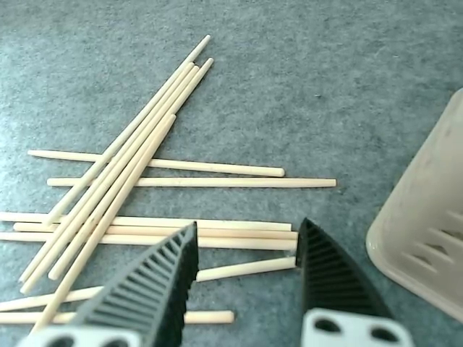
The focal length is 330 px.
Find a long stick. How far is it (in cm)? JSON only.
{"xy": [121, 139], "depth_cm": 22.8}
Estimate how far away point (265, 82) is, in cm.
24.2
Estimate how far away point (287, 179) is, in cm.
19.5
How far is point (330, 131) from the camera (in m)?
0.210
